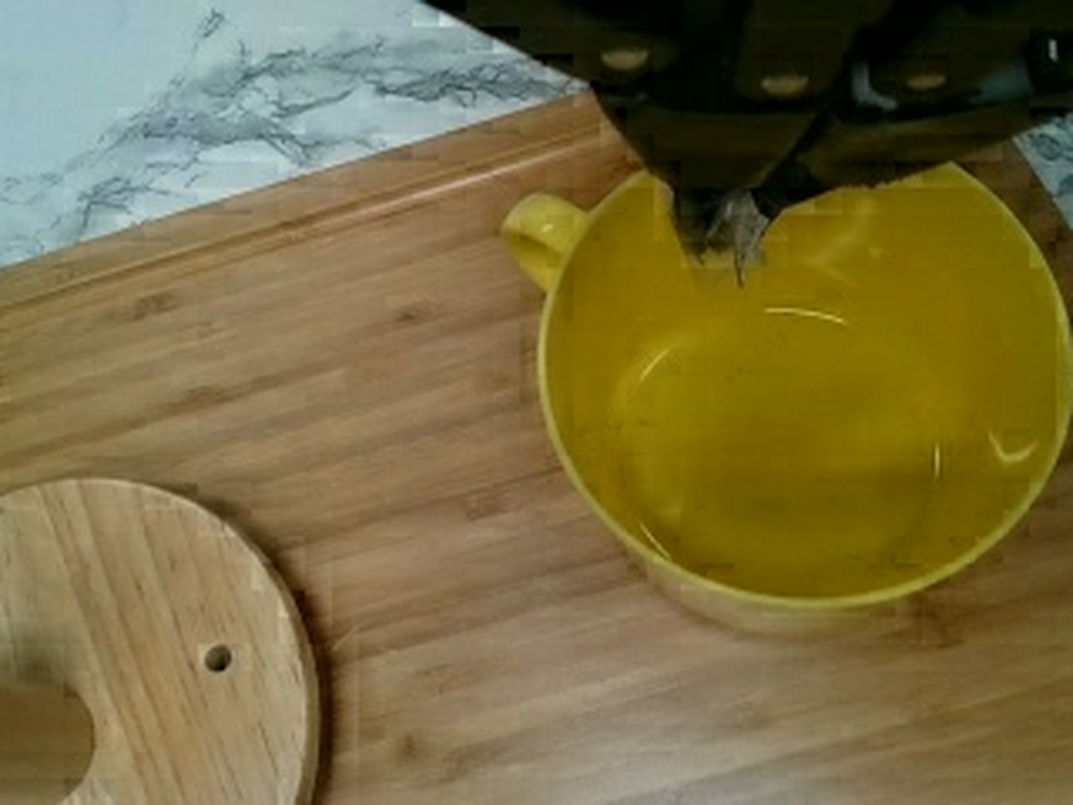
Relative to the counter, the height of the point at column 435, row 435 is 1.9 cm.
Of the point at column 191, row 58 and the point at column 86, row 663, the point at column 191, row 58 is lower.
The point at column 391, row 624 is 1.8 cm above the counter.
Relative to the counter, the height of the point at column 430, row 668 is 1.8 cm.
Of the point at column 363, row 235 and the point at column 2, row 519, the point at column 363, row 235 is lower.
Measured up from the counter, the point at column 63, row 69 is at 0.0 cm.
